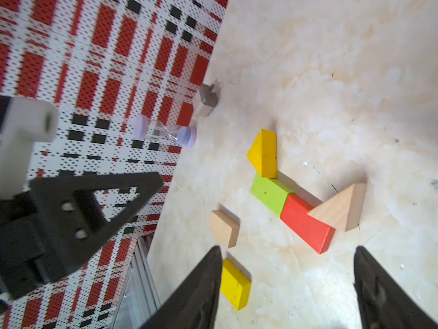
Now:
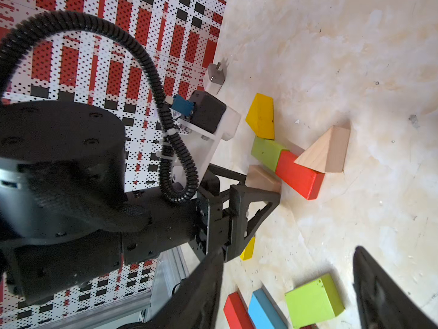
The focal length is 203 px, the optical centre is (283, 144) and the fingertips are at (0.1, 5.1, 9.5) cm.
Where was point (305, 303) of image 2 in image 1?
out of view
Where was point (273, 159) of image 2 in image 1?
[278, 202]
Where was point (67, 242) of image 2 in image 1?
out of view
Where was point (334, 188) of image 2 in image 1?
[348, 242]
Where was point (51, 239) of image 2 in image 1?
out of view
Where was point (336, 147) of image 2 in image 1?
[355, 205]
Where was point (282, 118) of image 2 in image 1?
[286, 156]
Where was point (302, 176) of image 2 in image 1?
[314, 229]
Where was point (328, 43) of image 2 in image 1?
[342, 89]
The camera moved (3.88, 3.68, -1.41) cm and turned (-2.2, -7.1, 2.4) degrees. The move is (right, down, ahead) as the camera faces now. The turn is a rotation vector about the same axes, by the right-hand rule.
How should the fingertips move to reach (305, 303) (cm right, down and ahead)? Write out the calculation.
Same point in image 1: out of view, so can't triangulate
Depth ≈ 20.2 cm
Right of the camera ≈ 2.1 cm
Down from the camera ≈ 14.7 cm
From the fingertips = (right, down, depth) − fingertips = (2.1, 14.7, 20.2) − (0.1, 5.1, 9.5) = (2.0, 9.6, 10.7) cm
Between the fingers? no
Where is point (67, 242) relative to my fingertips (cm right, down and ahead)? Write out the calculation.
Same point in image 1: out of view, so can't triangulate
Depth ≈ 13.2 cm
Right of the camera ≈ -14.1 cm
Down from the camera ≈ 5.9 cm
From the fingertips = (right, down, depth) − fingertips = (-14.1, 5.9, 13.2) − (0.1, 5.1, 9.5) = (-14.2, 0.8, 3.7) cm
Between the fingers? no
